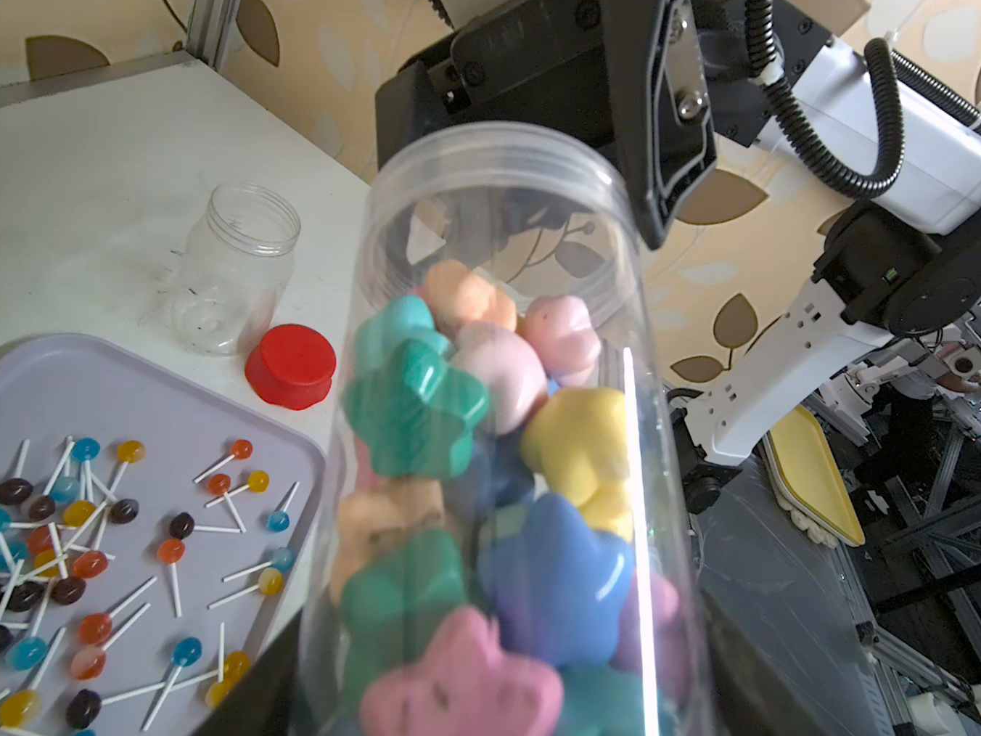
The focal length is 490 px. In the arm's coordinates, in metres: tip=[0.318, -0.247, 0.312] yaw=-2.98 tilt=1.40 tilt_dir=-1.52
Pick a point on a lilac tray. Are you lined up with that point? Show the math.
Lilac tray: pixel (65, 385)
Spot straight below the gripper: (517, 609)
Error right in the image ≈ -0.191 m
Error up in the image ≈ 0.200 m
Image right, in the arm's axes = (cos(yaw), sin(yaw)) = (cos(-2.98), sin(-2.98)) = (-0.987, -0.161)
Image up, in the arm's axes = (-sin(yaw), cos(yaw)) = (0.161, -0.987)
Move = error right × image right + error up × image up = -0.191 × (-0.987, -0.161) + 0.200 × (0.161, -0.987) = (0.221, -0.167) m
Goal = tip + move = (0.318, -0.247) + (0.221, -0.167) = (0.539, -0.414) m
Length of the move = √(0.221² + (-0.167)²) = 0.277 m
Lined up (within 0.02 m)? 0.277 ≥ 0.02, so no
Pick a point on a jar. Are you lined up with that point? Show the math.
Jar: pixel (239, 260)
Spot straight below the gripper: (517, 609)
Error right in the image ≈ -0.127 m
Error up in the image ≈ 0.268 m
Image right, in the arm's axes = (cos(yaw), sin(yaw)) = (cos(-2.98), sin(-2.98)) = (-0.987, -0.161)
Image up, in the arm's axes = (-sin(yaw), cos(yaw)) = (0.161, -0.987)
Move = error right × image right + error up × image up = -0.127 × (-0.987, -0.161) + 0.268 × (0.161, -0.987) = (0.168, -0.244) m
Goal = tip + move = (0.318, -0.247) + (0.168, -0.244) = (0.486, -0.491) m
Length of the move = √(0.168² + (-0.244)²) = 0.296 m
Lined up (within 0.02 m)? 0.296 ≥ 0.02, so no
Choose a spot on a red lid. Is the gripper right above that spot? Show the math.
Red lid: pixel (293, 358)
Spot straight below the gripper: (517, 609)
Error right in the image ≈ -0.068 m
Error up in the image ≈ 0.279 m
Image right, in the arm's axes = (cos(yaw), sin(yaw)) = (cos(-2.98), sin(-2.98)) = (-0.987, -0.161)
Image up, in the arm's axes = (-sin(yaw), cos(yaw)) = (0.161, -0.987)
Move = error right × image right + error up × image up = -0.068 × (-0.987, -0.161) + 0.279 × (0.161, -0.987) = (0.112, -0.264) m
Goal = tip + move = (0.318, -0.247) + (0.112, -0.264) = (0.430, -0.511) m
Length of the move = √(0.112² + (-0.264)²) = 0.287 m
Lined up (within 0.02 m)? 0.287 ≥ 0.02, so no
